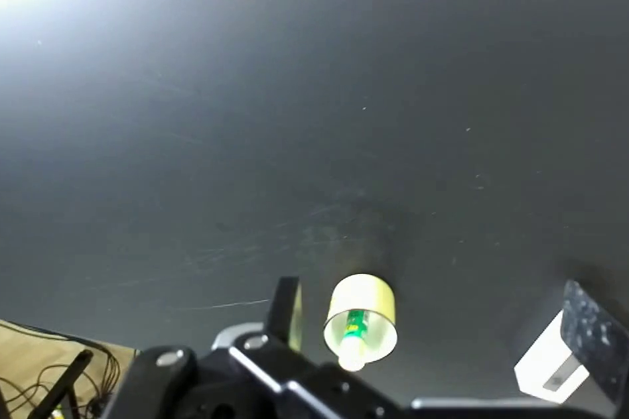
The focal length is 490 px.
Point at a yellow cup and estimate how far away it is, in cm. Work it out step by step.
Pixel: (361, 292)
Edge pixels: (357, 274), (361, 368)
Span in the image = sqrt((361 - 357)**2 + (368 - 274)**2) = 94 px
Actual span ~ 12.6 cm
Depth = focal length * actual span / span in the image = 490 * 12.6 / 94 = 65.7 cm
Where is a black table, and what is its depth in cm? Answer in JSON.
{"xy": [446, 166], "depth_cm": 58.1}
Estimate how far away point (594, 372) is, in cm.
14.1
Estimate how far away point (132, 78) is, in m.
0.564
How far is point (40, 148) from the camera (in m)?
0.625
